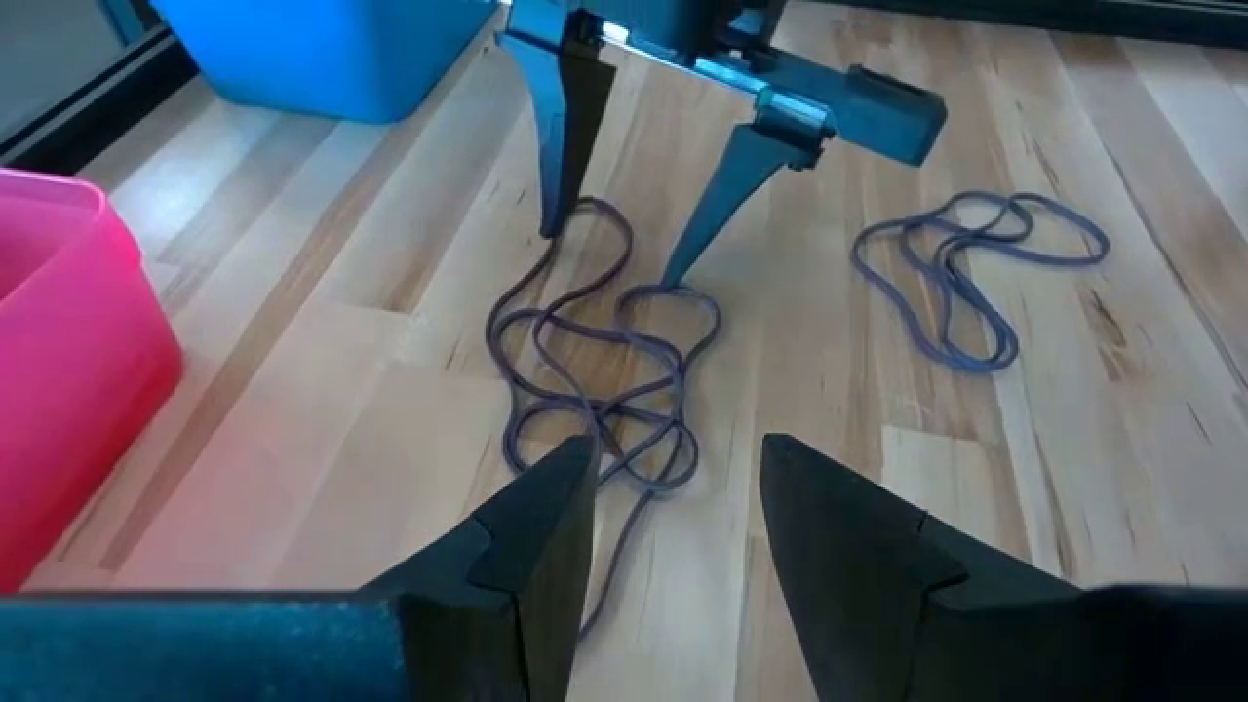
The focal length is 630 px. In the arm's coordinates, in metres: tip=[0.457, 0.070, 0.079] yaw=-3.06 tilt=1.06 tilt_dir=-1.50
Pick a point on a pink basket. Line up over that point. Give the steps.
Pink basket: at (88, 344)
Spot straight below the gripper: (660, 630)
Offset right in the picture ≈ -0.165 m
Offset up in the picture ≈ 0.063 m
Picture right, in the arm's axes = (cos(yaw), sin(yaw)) = (cos(-3.06), sin(-3.06)) = (-0.997, -0.082)
Picture up, in the arm's axes = (-sin(yaw), cos(yaw)) = (0.082, -0.997)
Move = offset right · picture right + offset up · picture up = -0.165 · (-0.997, -0.082) + 0.063 · (0.082, -0.997) = (0.170, -0.049) m
New position = tip + move = (0.457, 0.070) + (0.170, -0.049) = (0.627, 0.021) m
Length of the move = √(0.170² + (-0.049)²) = 0.177 m
Lined up to begin with (within 0.02 m)? 0.177 ≥ 0.02, so no
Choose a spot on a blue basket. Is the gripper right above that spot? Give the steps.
Blue basket: at (344, 59)
Spot straight below the gripper: (660, 630)
Offset right in the picture ≈ -0.142 m
Offset up in the picture ≈ 0.236 m
Picture right, in the arm's axes = (cos(yaw), sin(yaw)) = (cos(-3.06), sin(-3.06)) = (-0.997, -0.082)
Picture up, in the arm's axes = (-sin(yaw), cos(yaw)) = (0.082, -0.997)
Move = offset right · picture right + offset up · picture up = -0.142 · (-0.997, -0.082) + 0.236 · (0.082, -0.997) = (0.161, -0.224) m
New position = tip + move = (0.457, 0.070) + (0.161, -0.224) = (0.618, -0.154) m
Length of the move = √(0.161² + (-0.224)²) = 0.276 m
Lined up (within 0.02 m)? 0.276 ≥ 0.02, so no
